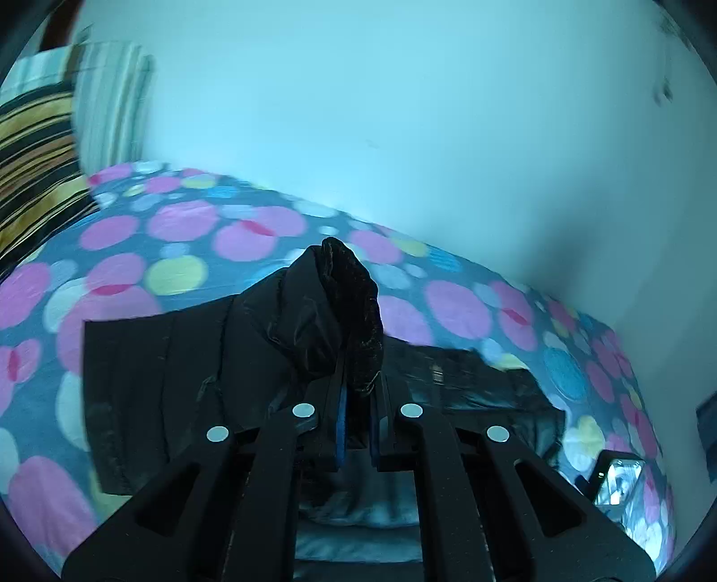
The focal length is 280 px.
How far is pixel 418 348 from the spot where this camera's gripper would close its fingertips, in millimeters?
269

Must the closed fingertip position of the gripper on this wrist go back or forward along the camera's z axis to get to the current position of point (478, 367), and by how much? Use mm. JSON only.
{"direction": "forward", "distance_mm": 243}

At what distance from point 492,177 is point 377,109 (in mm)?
317

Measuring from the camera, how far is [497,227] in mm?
645

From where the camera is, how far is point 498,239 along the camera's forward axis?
2.175ft

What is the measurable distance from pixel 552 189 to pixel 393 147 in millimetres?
431

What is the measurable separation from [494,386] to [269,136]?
2.336 feet

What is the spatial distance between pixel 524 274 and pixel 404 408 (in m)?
0.791

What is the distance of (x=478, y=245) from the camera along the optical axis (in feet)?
2.233

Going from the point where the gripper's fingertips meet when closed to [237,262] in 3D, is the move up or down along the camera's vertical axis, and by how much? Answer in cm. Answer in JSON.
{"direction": "up", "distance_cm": 7.9}

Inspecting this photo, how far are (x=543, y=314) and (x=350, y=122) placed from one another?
0.684 m

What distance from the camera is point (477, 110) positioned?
0.495 meters

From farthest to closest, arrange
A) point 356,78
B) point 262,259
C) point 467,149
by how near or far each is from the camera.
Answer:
1. point 467,149
2. point 356,78
3. point 262,259

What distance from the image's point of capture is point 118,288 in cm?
29.2

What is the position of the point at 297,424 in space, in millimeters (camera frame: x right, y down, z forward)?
(-16, 38, 70)

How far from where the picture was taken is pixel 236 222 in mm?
508

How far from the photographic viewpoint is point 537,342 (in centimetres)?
51.0

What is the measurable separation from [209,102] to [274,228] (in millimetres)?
447

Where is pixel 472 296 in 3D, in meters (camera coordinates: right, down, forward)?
(0.252, 0.014, 0.565)

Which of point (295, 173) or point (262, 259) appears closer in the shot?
point (262, 259)

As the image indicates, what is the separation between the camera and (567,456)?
28.8 cm

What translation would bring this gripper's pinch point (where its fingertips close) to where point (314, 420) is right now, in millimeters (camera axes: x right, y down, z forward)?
(-12, 3, -57)

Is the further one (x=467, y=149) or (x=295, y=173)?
(x=295, y=173)

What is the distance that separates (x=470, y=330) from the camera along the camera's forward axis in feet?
1.545

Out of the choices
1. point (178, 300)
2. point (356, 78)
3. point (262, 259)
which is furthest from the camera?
point (356, 78)

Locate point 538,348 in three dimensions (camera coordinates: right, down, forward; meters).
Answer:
(0.390, 0.126, 0.495)

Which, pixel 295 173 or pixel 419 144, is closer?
pixel 419 144
